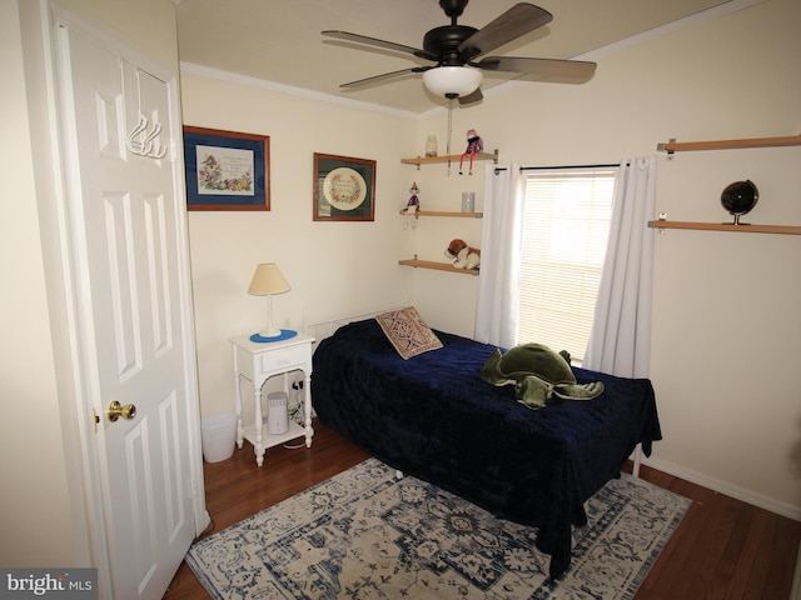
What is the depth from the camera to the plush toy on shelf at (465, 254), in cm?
363.1
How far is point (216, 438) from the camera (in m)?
2.94
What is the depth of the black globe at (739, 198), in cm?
233.4
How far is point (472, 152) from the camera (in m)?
3.41
